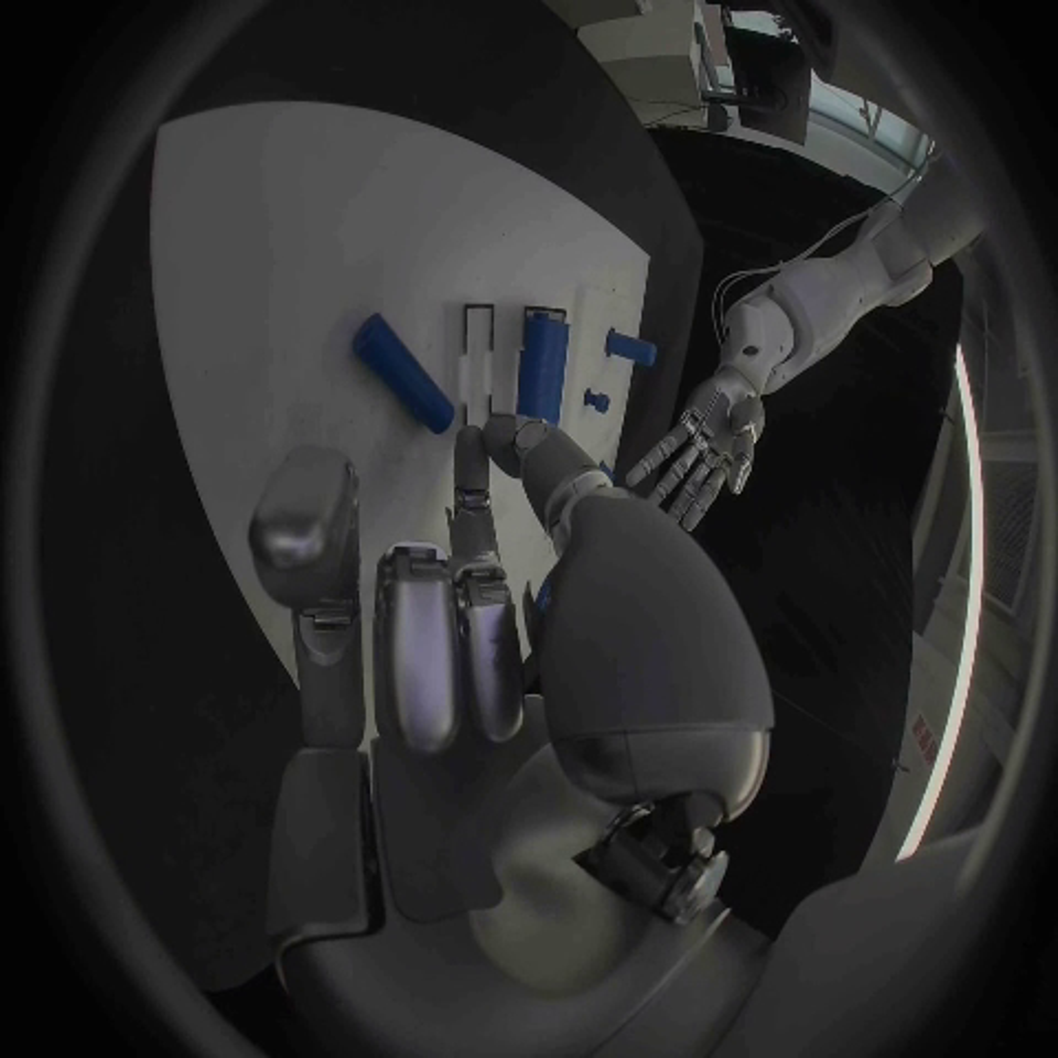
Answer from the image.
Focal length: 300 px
how long the cylinder is? Round it. -> 2 inches.
Is the breadth of the cylinder smaller than 0.99 inches? -> Yes.
